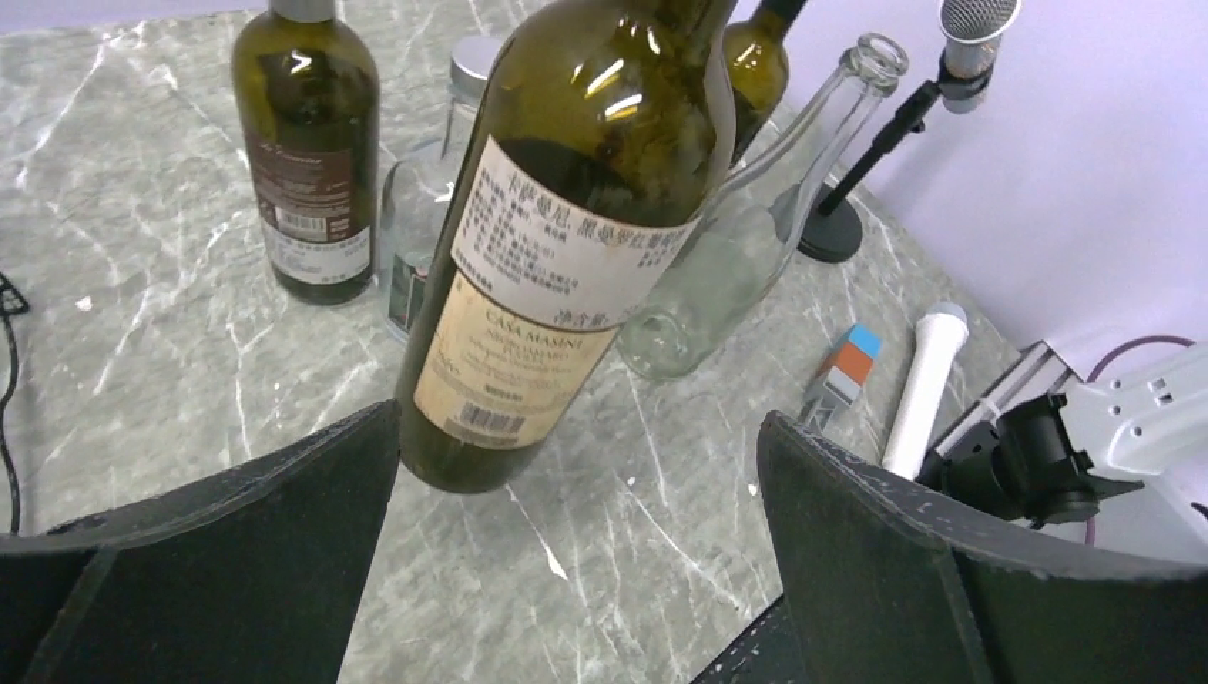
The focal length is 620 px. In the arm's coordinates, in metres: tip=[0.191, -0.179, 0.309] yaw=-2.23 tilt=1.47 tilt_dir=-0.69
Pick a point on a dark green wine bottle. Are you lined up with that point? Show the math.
Dark green wine bottle: pixel (757, 60)
Going straight down, the gripper lands at: (437, 617)
Offset right in the picture ≈ 0.150 m
Offset up in the picture ≈ 0.350 m
Picture right, in the arm's axes = (cos(yaw), sin(yaw)) = (cos(-2.23), sin(-2.23)) = (-0.612, -0.790)
Picture up, in the arm's axes = (-sin(yaw), cos(yaw)) = (0.790, -0.612)
Move = offset right × picture right + offset up × picture up = 0.150 × (-0.612, -0.790) + 0.350 × (0.790, -0.612) = (0.185, -0.333) m
Target = tip + move = (0.191, -0.179) + (0.185, -0.333) = (0.376, -0.512) m
Length of the move = √(0.185² + (-0.333)²) = 0.381 m
Lined up (within 0.02 m)? 0.381 ≥ 0.02, so no
